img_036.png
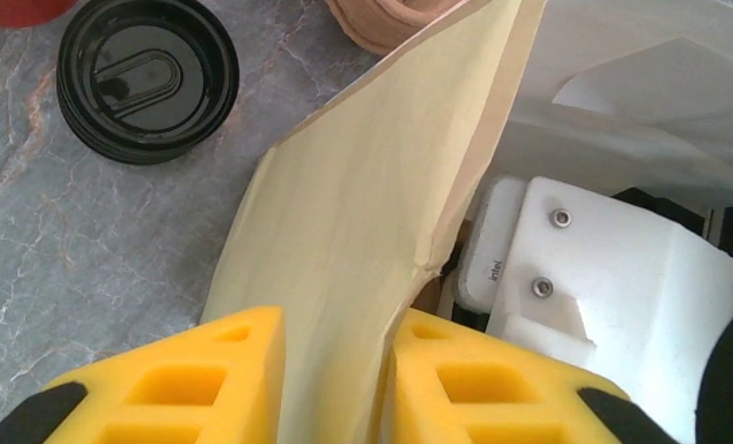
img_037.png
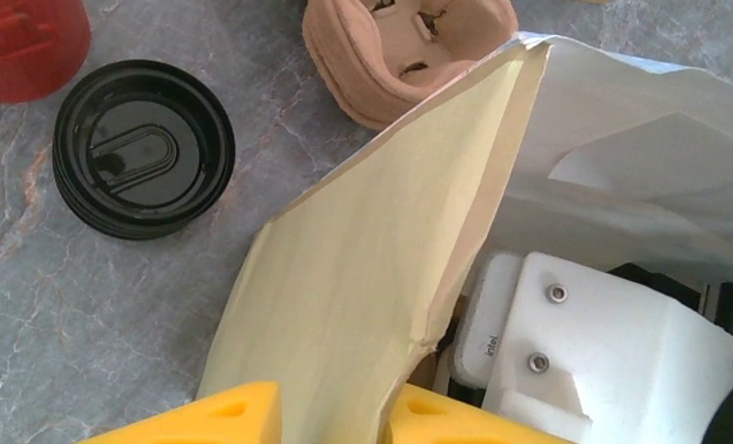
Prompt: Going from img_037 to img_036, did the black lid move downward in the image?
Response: no

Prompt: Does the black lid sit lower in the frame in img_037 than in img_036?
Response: yes

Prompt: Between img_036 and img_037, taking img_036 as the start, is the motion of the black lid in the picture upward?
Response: no

